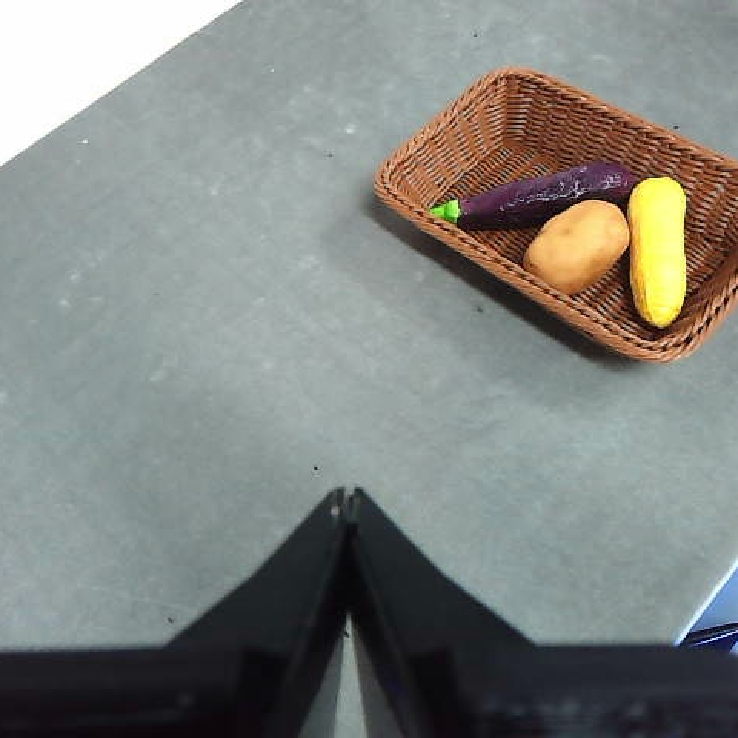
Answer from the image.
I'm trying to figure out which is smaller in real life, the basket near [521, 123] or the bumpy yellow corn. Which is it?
The bumpy yellow corn.
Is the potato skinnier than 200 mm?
Yes.
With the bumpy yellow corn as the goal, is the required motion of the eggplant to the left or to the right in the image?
Right.
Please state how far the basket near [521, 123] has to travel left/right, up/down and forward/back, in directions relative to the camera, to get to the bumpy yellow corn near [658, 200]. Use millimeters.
73 mm right, 102 mm down and 123 mm back.
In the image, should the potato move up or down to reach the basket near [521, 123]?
Up.
